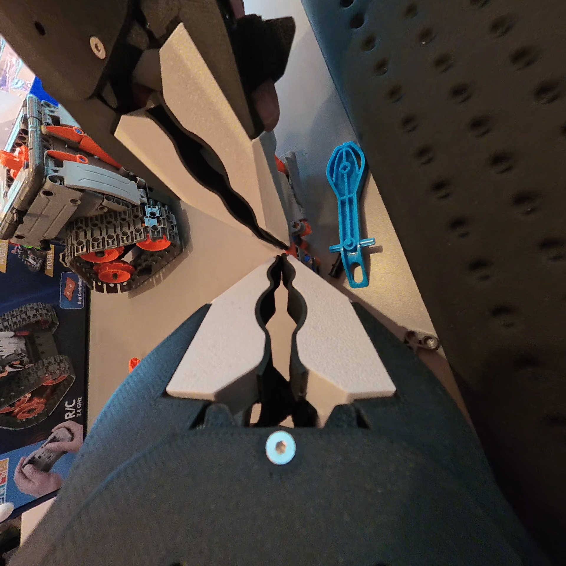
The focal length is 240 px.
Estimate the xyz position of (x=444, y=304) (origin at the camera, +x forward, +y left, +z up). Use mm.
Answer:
(117, -79, -11)

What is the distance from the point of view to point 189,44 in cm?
8.3

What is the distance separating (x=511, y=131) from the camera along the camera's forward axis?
4.20 inches

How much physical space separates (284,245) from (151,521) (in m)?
0.128

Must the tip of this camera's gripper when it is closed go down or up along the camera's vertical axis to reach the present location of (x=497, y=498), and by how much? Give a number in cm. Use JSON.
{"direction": "down", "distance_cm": 5.7}

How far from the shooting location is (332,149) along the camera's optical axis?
0.574 feet

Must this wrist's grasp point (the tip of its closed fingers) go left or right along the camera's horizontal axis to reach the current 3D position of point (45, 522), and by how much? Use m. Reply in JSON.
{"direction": "left", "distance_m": 0.043}

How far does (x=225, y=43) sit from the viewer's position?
0.080 m

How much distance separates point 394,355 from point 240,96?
107 millimetres

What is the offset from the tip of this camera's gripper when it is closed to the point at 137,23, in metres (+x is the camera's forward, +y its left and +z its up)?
(-0.068, 0.051, 0.076)

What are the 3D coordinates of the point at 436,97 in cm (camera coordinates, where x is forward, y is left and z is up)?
(12.4, -8.0, 9.7)

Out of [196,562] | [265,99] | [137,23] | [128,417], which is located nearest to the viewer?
[196,562]

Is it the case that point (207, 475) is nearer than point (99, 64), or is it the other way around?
point (207, 475)

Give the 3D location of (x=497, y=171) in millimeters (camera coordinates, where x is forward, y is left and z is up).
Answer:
(108, -97, 50)

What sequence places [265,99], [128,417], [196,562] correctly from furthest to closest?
1. [265,99]
2. [128,417]
3. [196,562]

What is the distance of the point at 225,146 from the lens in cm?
10.5

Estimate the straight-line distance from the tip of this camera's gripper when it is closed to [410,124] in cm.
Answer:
10.1

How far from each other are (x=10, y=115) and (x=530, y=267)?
0.502 m

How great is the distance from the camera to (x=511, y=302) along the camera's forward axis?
0.100m

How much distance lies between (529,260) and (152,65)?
0.586ft

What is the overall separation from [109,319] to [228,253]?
0.222 meters

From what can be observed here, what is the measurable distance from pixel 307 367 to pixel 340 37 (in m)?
0.211

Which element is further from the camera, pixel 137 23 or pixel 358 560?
pixel 137 23

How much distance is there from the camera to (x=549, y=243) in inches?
3.79

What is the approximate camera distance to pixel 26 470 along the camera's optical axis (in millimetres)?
265

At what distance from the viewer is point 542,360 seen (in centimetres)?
9.4
